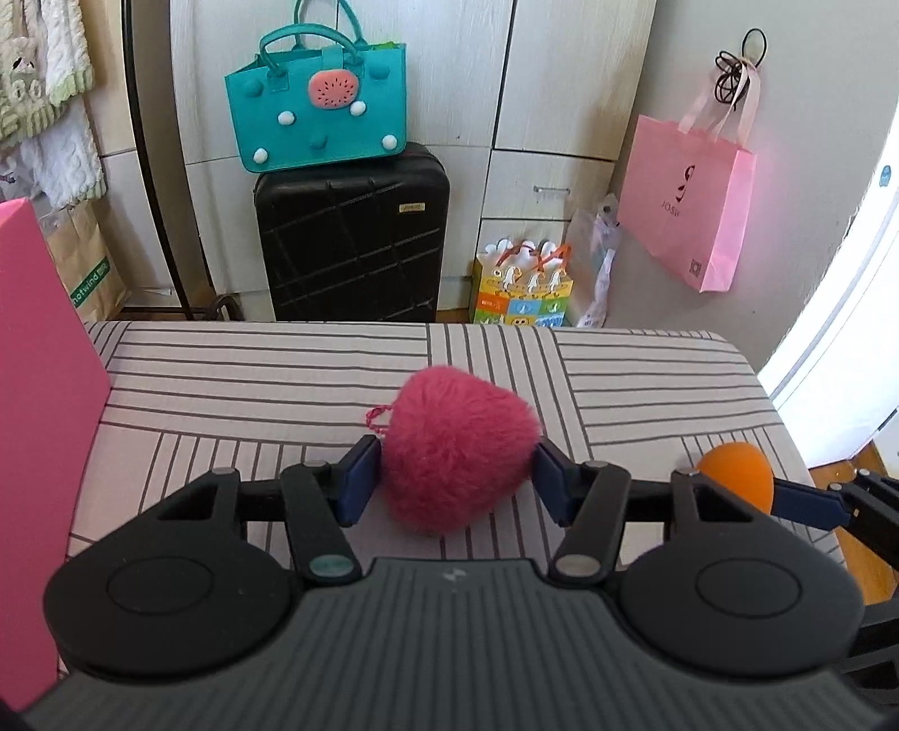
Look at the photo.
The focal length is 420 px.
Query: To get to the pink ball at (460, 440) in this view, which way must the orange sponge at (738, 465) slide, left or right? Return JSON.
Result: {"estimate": "left"}
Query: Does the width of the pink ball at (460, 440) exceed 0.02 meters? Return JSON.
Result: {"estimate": true}
